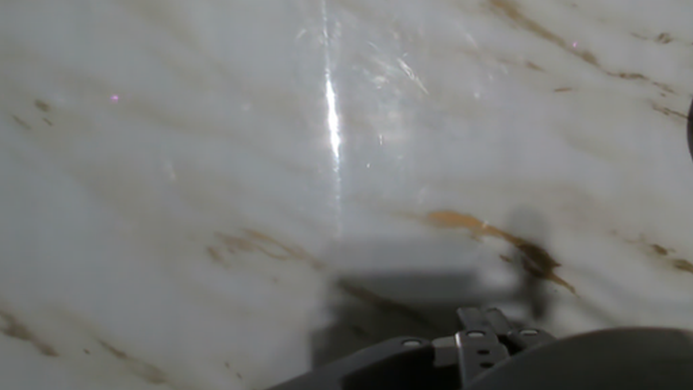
1. camera to the spot at pixel [444, 289] distance pls
404 mm
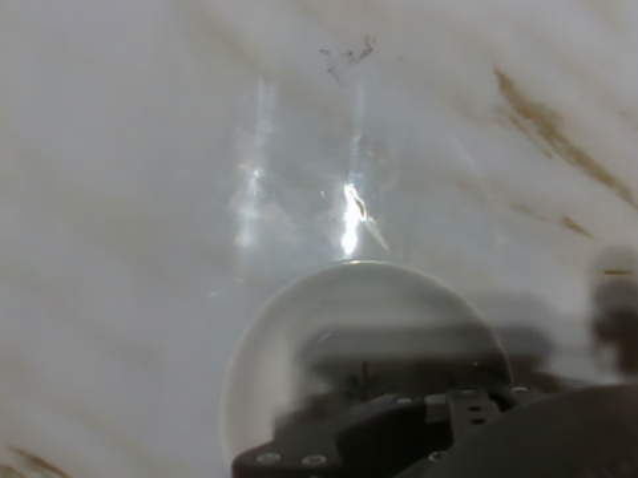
2. camera to the spot at pixel [581, 45] distance pls
230 mm
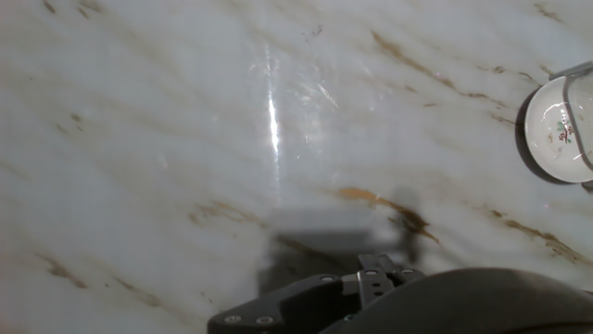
3. camera to the spot at pixel [18, 174] distance pls
395 mm
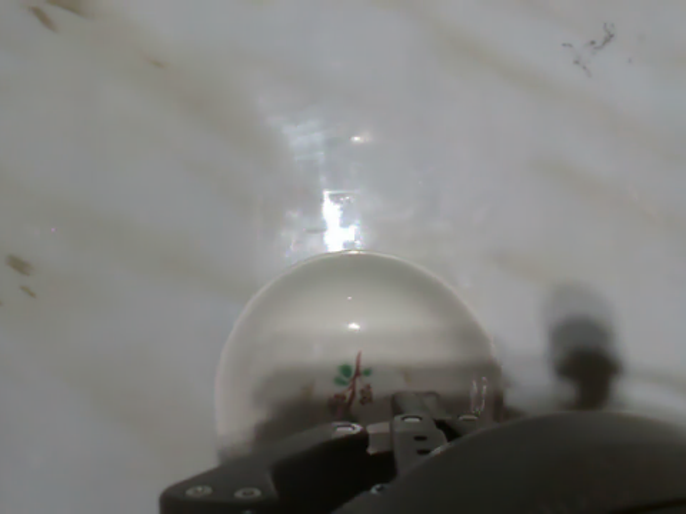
4. camera to the spot at pixel [410, 64] distance pls
259 mm
